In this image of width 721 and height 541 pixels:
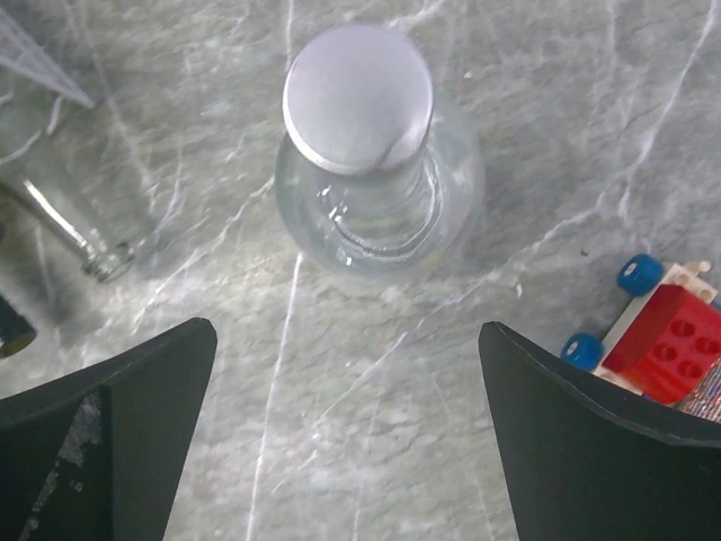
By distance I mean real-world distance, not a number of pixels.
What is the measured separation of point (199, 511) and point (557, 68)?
40.5 centimetres

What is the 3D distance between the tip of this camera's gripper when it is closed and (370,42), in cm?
8.1

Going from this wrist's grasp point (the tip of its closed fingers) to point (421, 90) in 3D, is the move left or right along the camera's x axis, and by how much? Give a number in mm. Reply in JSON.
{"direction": "right", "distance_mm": 18}

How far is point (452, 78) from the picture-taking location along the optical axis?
34.0cm

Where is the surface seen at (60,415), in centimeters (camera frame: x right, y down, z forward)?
(-4.8, 2.3, 7.7)

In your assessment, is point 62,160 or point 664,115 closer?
point 664,115

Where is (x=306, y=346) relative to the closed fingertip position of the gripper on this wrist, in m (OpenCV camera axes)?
(-0.033, 0.036, 0.200)

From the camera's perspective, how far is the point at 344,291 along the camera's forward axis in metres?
0.346

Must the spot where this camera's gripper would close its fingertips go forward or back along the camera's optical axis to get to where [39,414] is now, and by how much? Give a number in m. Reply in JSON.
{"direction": "back", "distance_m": 0.073}

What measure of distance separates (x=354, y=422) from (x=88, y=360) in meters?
0.203

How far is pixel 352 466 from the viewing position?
0.346 metres

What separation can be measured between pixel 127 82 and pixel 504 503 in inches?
15.98

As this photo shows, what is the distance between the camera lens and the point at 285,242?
35.0 centimetres

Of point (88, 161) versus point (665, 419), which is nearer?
point (665, 419)

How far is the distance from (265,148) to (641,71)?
0.266m

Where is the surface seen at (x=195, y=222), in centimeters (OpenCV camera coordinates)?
(-12.0, -3.5, 35.5)

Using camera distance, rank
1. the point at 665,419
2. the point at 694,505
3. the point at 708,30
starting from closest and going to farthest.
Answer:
the point at 694,505 < the point at 665,419 < the point at 708,30

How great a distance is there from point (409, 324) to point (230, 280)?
0.132m

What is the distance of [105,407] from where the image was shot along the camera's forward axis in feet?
0.293

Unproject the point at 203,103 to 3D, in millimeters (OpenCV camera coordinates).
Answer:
(-114, -122, 354)

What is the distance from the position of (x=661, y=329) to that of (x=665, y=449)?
0.827 ft

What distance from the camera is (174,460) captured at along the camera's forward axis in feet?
0.404

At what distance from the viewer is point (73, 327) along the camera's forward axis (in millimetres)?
363

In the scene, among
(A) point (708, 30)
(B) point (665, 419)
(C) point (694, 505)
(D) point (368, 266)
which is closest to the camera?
(C) point (694, 505)

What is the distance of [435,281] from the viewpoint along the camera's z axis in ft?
1.120

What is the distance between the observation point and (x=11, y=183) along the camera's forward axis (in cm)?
35.6

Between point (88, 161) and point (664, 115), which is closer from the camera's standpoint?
point (664, 115)
